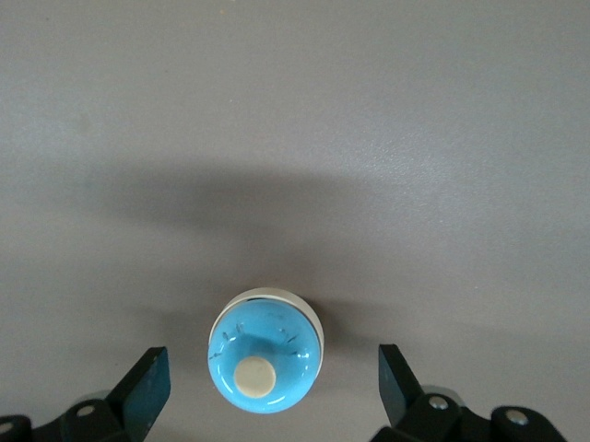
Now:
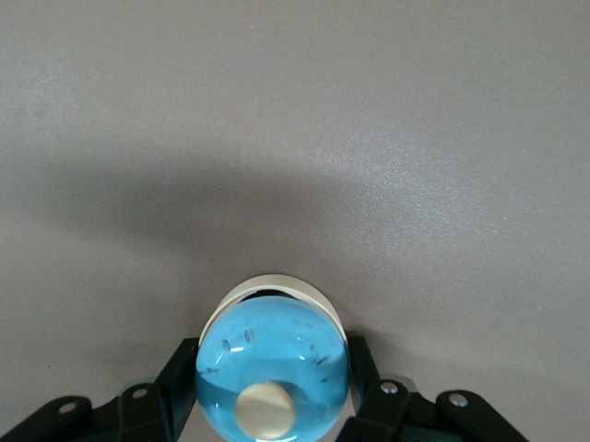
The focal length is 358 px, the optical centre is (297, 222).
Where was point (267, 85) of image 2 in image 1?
[247, 143]
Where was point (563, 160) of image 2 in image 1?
[480, 172]
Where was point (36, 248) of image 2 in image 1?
[97, 280]
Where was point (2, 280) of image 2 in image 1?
[77, 306]
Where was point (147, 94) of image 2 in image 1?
[162, 161]
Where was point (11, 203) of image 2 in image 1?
[76, 250]
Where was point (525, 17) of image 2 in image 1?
[435, 67]
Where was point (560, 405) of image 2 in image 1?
[501, 360]
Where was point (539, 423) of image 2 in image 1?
[486, 374]
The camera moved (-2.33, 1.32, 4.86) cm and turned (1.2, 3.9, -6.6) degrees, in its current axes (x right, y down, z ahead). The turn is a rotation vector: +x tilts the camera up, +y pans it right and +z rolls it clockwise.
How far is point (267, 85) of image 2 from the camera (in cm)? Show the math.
Same point in image 1: (247, 143)
Lens distortion: small
Corrected for the turn = (247, 143) rotated by (-1.2, -3.9, 6.6) degrees = (231, 143)
Shift in y = 143 - 85 = 58 px
Pixels from centre = 143 - 222 = -79 px
Depth = (focal length * move down - pixels from centre * move ahead) / shift = (358 * 1.32 - (-79) * 4.86) / 58 = (472.56 - (-383.94)) / 58 = 856.5 / 58 = 14.8 cm
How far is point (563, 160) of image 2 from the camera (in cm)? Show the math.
Same point in image 1: (480, 172)
Lens distortion: small
Corrected for the turn = (480, 172) rotated by (-1.2, -3.9, 6.6) degrees = (454, 200)
Shift in x = 454 - 563 = -109 px
Pixels from centre = 454 - 297 = 157 px
Depth = (focal length * move right - pixels from centre * move ahead) / shift = (358 * (-2.33) - 157 * 4.86) / (-109) = (-834.14 - 763.02) / (-109) = -1597.16 / (-109) = 14.7 cm
